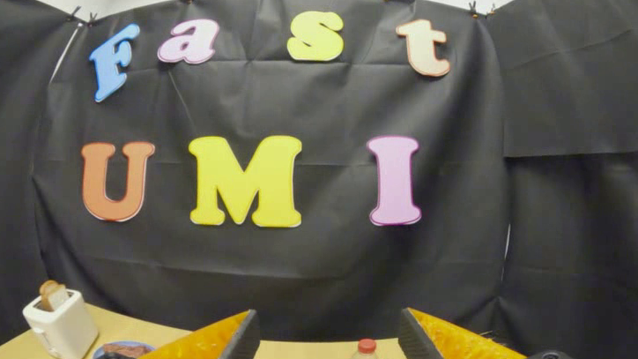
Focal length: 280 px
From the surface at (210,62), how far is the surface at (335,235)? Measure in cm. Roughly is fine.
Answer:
Approx. 79 cm.
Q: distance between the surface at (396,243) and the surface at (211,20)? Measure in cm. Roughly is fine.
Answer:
Approx. 116 cm.
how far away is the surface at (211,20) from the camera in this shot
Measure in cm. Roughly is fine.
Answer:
Approx. 88 cm.
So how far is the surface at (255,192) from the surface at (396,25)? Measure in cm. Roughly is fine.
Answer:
Approx. 90 cm.
